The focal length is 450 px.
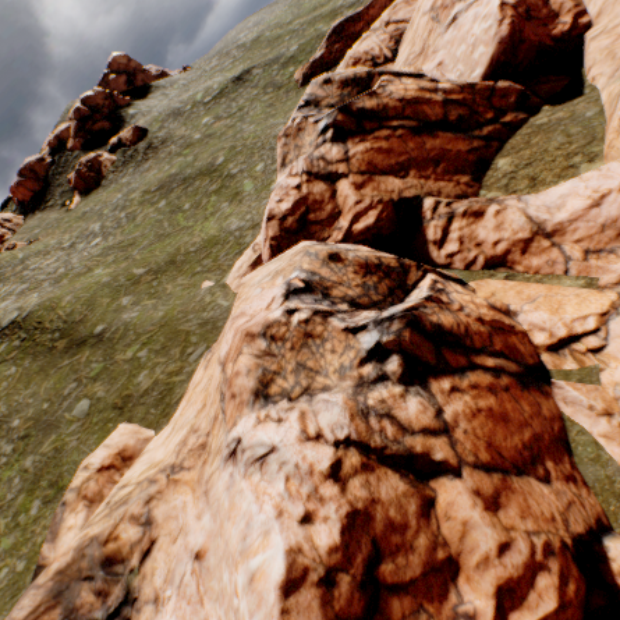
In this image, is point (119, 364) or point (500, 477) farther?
point (119, 364)

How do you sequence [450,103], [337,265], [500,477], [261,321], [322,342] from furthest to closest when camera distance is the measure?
[450,103] → [337,265] → [261,321] → [322,342] → [500,477]

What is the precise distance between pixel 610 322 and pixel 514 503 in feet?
25.3

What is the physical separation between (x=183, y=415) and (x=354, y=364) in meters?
10.1

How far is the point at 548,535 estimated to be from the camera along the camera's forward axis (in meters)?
10.0

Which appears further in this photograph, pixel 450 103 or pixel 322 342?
pixel 450 103

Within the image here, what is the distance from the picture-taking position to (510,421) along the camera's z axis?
482 inches

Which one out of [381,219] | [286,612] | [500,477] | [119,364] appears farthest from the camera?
[119,364]

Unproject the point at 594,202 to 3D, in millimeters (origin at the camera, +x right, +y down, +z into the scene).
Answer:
(10757, -4074, 16812)

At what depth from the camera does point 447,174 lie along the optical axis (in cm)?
2268

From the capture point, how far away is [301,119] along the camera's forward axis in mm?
25825

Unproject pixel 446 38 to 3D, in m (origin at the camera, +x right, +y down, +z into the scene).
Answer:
(9.15, -18.23, 29.65)

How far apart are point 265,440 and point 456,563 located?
520 cm

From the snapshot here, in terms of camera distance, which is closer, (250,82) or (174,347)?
(174,347)

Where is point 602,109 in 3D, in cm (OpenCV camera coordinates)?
(1419, -975, 2149)

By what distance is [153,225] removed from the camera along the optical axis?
41.5 m

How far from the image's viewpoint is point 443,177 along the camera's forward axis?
2254cm

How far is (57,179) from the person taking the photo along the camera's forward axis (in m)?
64.2

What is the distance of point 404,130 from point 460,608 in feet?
69.5

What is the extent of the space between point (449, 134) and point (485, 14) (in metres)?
8.76

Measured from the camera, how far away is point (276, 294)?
50.5ft

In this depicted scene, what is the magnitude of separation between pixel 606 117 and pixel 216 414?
859 inches

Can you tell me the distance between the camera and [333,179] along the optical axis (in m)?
23.1
